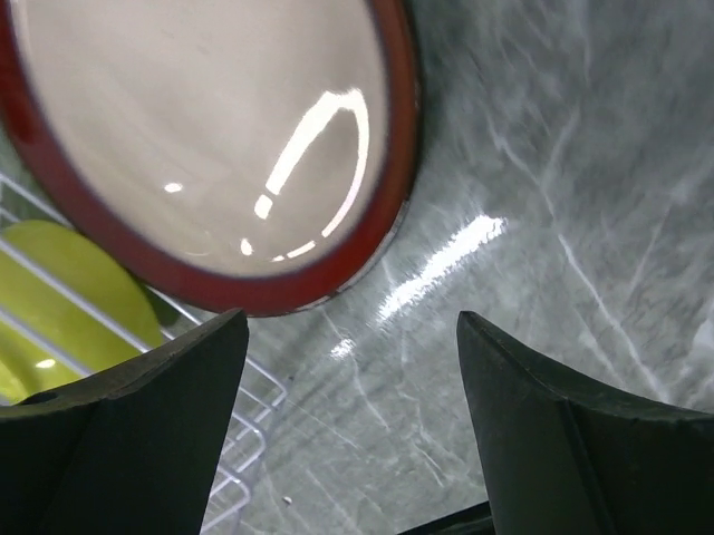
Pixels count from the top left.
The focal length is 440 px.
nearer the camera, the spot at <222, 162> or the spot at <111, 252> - The spot at <222, 162>.
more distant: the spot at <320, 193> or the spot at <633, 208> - The spot at <320, 193>.
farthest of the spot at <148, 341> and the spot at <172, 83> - The spot at <148, 341>.
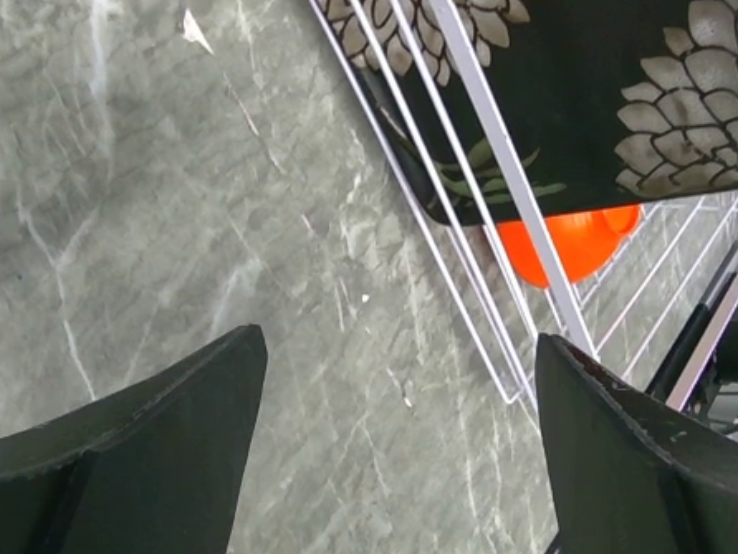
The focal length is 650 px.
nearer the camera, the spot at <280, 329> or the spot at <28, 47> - The spot at <28, 47>.
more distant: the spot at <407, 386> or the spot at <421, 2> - The spot at <407, 386>.
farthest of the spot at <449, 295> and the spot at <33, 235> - The spot at <449, 295>.
